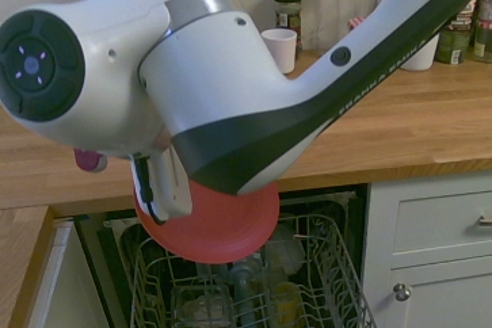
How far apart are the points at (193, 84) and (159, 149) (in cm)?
16.7
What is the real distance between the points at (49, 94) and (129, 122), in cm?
7.5
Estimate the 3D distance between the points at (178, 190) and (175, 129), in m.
0.18
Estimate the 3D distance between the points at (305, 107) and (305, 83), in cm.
1.7
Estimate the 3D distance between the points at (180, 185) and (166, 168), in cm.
4.5
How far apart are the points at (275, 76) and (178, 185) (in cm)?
21.1
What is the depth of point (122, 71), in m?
0.37
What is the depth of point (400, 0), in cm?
35.7
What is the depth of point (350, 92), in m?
0.38
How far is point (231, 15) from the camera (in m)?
0.38
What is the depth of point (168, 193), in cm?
52.9
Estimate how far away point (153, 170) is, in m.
0.52
